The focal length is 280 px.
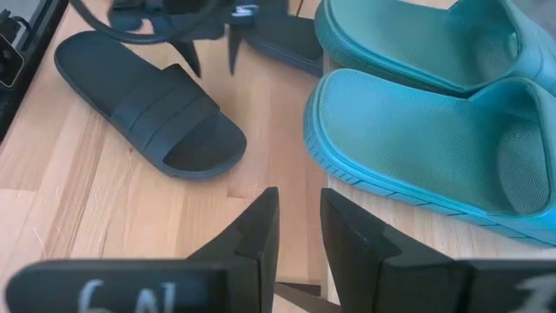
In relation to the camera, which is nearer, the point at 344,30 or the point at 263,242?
the point at 263,242

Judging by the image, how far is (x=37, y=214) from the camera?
0.276 metres

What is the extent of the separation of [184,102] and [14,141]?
0.187m

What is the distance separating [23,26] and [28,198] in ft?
0.719

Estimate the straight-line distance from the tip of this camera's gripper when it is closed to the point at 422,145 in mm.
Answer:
119

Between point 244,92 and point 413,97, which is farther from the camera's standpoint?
point 244,92

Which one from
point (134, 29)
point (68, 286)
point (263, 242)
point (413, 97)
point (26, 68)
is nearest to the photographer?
point (68, 286)

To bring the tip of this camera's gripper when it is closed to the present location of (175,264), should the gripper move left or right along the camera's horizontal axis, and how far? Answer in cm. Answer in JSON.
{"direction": "left", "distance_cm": 2.3}

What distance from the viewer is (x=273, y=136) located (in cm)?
37.2

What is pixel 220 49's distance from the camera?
410 millimetres

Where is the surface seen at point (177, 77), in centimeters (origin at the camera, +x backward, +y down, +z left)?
(-30.6, -8.6, 10.9)

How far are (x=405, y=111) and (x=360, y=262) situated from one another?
0.507ft

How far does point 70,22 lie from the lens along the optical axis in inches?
14.81

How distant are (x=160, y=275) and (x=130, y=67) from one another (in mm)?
364

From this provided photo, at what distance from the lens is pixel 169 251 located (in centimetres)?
28.9

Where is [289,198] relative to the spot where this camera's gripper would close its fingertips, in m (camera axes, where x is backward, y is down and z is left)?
(-0.233, 0.032, -0.005)

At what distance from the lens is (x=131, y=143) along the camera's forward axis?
0.326m

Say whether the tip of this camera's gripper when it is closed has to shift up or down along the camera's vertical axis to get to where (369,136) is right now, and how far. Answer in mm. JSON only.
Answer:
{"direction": "up", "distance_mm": 31}

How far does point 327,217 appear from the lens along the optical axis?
93 millimetres

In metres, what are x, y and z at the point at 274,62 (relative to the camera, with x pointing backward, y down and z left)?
(-0.424, -0.142, 0.003)

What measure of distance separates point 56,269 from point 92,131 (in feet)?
1.138

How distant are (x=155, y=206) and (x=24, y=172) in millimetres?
136

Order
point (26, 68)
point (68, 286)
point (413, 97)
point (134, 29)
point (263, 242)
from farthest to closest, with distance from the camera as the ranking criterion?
point (26, 68) → point (134, 29) → point (413, 97) → point (263, 242) → point (68, 286)

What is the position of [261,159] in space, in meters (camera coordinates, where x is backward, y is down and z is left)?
(-0.355, 0.004, 0.020)

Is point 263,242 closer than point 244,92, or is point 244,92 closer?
point 263,242

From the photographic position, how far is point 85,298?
0.034 m

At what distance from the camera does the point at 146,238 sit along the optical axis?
0.289 m
